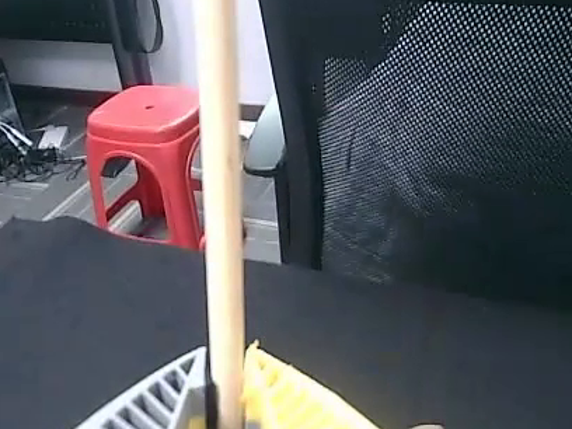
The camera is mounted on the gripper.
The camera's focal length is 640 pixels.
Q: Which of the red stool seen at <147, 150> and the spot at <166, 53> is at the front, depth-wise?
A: The red stool seen at <147, 150>.
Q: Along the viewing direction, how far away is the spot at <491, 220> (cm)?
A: 56.1 cm.
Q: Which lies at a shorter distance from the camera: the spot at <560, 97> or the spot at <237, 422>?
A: The spot at <237, 422>.
